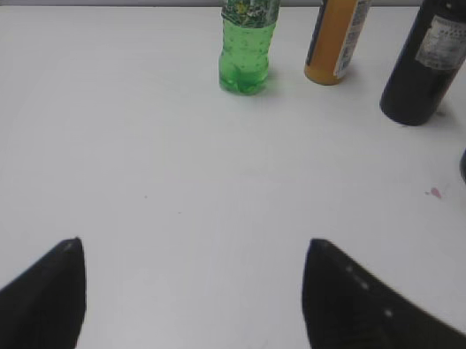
end effector aim correction toward the wine bottle seen at column 433, row 54 - right: 23.7 cm, up: 1.6 cm
gripper advance to level with the wine bottle seen at column 433, row 54 - 33.3 cm
